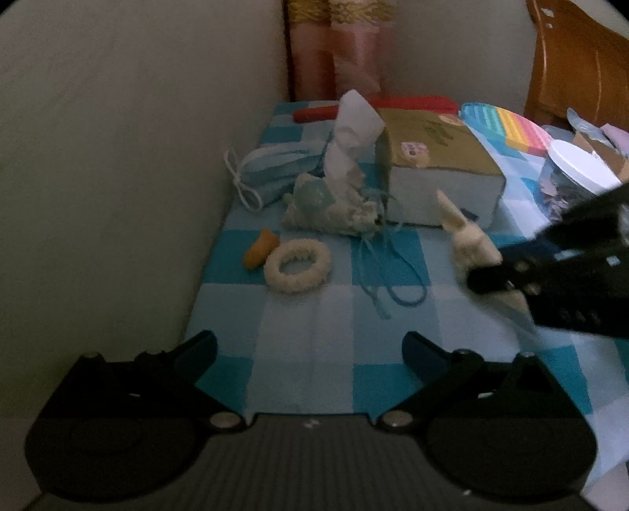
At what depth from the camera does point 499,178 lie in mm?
185

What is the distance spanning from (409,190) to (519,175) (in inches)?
8.82

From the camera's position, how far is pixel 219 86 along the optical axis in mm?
216

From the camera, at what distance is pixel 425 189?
0.204 metres

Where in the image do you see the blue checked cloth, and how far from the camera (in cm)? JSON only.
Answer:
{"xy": [334, 377], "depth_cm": 15.3}

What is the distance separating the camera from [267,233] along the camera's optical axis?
0.704 ft

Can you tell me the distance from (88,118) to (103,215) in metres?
0.045

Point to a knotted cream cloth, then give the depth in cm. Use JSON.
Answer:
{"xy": [470, 236], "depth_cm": 16.4}

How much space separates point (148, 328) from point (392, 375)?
13.8 centimetres

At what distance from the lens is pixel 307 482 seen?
0.041 meters

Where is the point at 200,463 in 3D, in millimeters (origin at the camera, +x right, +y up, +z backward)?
(-22, -39, -44)

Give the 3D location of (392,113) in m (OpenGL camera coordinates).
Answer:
(0.082, 0.154, -0.262)

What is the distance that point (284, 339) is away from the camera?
171 mm

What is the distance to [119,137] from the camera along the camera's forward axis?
10.8 cm

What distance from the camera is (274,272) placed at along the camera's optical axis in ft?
0.630

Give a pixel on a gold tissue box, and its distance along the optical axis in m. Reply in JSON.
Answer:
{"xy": [433, 157], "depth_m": 0.194}

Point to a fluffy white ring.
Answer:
(297, 266)

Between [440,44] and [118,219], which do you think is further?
[440,44]

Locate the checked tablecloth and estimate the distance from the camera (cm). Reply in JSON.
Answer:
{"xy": [299, 315], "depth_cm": 18.3}

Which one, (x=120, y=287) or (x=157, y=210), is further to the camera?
(x=157, y=210)

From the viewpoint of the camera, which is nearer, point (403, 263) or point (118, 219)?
point (118, 219)

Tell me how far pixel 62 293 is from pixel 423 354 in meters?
0.151
